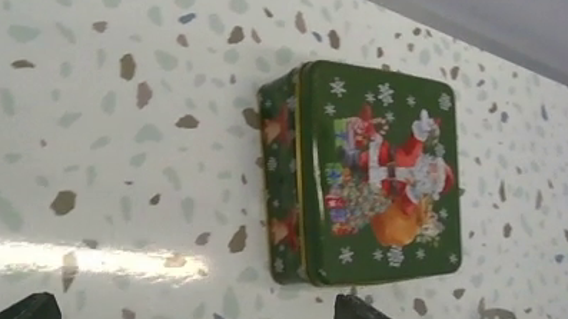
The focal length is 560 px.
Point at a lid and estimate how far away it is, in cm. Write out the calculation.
Location: (376, 129)
Endpoints: (374, 69), (382, 281)
Size in pixels = √((382 - 374)² + (281 - 69)²) = 212 px
Real size ≈ 16.8 cm
Distance from the camera = focal length · real size / size in pixels = 560 · 16.8 / 212 = 44.4 cm
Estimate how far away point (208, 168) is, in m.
0.435
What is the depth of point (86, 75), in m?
0.392
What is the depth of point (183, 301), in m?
0.412
